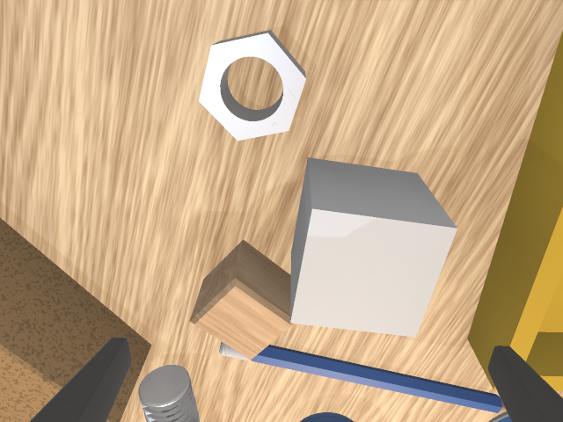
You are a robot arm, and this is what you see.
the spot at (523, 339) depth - 13.2cm
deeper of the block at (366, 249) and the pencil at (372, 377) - The pencil
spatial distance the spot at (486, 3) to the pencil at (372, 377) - 14.0cm
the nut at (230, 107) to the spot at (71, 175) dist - 6.2cm
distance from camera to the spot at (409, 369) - 17.4cm
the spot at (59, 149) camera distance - 13.3cm
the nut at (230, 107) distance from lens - 11.4cm
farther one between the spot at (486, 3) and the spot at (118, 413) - The spot at (118, 413)
